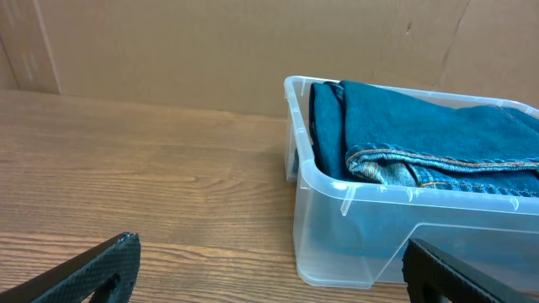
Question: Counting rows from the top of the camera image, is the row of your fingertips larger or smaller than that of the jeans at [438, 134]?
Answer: larger

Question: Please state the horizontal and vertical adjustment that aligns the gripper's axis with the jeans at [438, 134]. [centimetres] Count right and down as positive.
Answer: (17.6, 3.7)

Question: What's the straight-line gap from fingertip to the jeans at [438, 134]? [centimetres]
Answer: 26.6

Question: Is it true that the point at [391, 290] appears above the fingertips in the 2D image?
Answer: no

